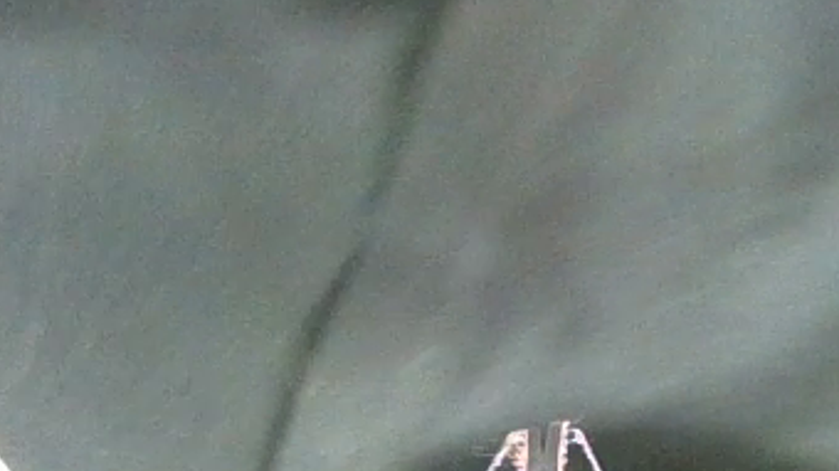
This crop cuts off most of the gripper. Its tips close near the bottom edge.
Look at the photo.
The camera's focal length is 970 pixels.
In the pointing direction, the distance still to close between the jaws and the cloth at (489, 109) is 4 cm.
